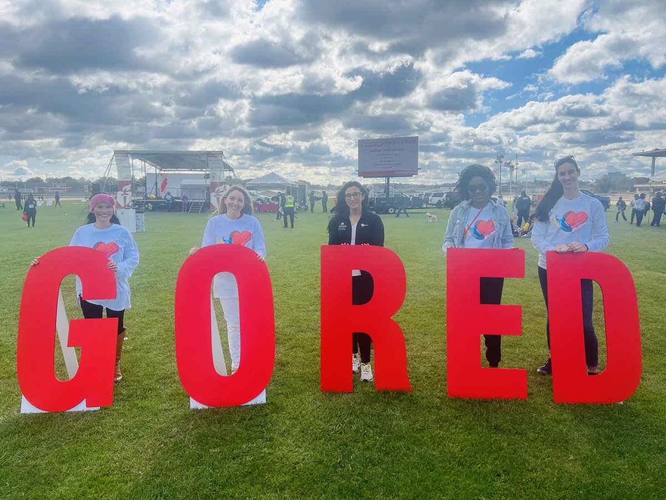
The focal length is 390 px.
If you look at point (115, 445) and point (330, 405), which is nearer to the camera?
point (115, 445)

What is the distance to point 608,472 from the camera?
267cm

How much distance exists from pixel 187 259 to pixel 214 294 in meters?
0.61

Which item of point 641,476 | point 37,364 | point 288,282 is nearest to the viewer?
point 641,476

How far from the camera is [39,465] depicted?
276 cm

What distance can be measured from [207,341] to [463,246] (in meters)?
2.55

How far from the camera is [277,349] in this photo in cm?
490

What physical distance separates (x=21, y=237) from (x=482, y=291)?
17.5m

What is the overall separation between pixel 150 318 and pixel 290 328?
221 cm

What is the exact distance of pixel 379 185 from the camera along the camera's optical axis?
6044cm

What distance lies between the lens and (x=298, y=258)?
11062 millimetres

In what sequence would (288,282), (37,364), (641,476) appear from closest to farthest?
(641,476), (37,364), (288,282)

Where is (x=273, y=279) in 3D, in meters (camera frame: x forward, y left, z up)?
(8.68, 1.31, -0.64)

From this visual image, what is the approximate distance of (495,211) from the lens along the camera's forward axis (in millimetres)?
3801

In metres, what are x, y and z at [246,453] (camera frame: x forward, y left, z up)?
(2.89, 0.63, -1.49)

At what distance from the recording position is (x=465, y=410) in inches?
135

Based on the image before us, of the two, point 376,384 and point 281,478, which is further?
point 376,384

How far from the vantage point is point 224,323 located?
6020mm

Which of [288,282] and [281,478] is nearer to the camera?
[281,478]

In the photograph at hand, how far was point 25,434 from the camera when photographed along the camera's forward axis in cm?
310

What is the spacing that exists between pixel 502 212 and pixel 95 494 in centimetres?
390

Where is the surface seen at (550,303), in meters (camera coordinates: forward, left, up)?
(3.33, -1.83, -0.45)

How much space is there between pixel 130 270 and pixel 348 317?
2.10m
